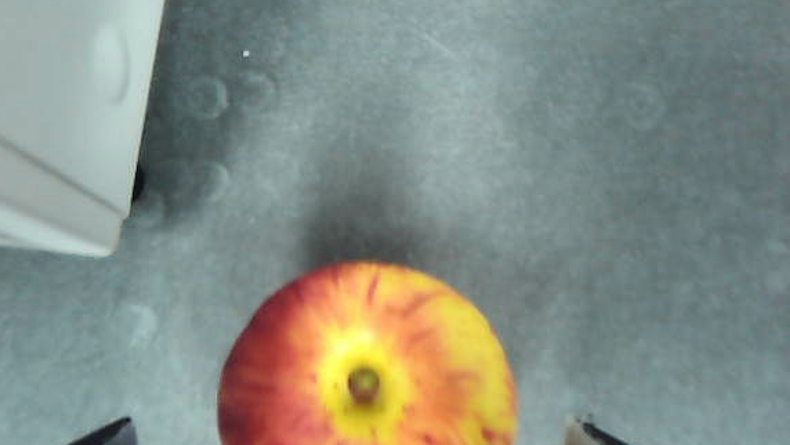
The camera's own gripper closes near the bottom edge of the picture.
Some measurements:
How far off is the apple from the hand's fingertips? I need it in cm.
1.2 centimeters.

